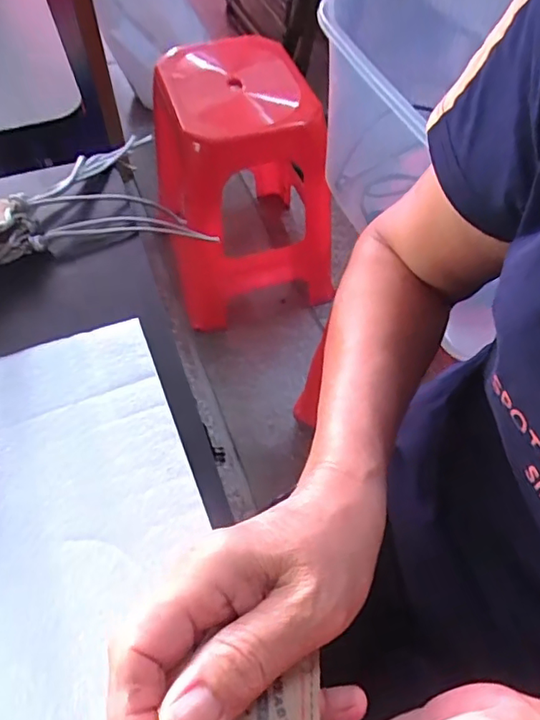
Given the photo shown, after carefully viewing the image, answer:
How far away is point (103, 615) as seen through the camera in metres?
0.258

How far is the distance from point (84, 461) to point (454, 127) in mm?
280

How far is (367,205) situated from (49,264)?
19.81 inches

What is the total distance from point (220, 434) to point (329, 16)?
2.532 feet

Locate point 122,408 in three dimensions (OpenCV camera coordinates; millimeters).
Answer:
(-88, 29, 320)

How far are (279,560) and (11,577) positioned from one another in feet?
0.502

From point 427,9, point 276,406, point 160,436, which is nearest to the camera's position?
point 160,436

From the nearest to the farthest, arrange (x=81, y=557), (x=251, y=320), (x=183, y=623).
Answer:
(x=183, y=623), (x=81, y=557), (x=251, y=320)

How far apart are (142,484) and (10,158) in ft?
1.282

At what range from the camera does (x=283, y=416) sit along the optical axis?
116.2 centimetres

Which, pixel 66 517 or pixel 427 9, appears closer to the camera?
pixel 66 517

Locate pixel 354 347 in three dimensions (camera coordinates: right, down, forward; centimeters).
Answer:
(5.1, -0.8, 32.7)

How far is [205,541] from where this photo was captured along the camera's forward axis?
205 millimetres

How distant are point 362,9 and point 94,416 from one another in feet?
2.555

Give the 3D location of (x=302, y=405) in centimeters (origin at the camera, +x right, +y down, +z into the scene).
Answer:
(6.9, 9.7, 114.3)

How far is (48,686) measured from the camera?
0.800 feet

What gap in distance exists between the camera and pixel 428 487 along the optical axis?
1.288 ft

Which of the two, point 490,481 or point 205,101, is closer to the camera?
point 490,481

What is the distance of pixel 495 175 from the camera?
0.896 ft

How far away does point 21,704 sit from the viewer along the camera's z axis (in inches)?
9.46

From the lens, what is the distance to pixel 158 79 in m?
1.080

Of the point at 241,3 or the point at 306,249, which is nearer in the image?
the point at 306,249

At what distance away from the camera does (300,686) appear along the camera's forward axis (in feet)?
0.646
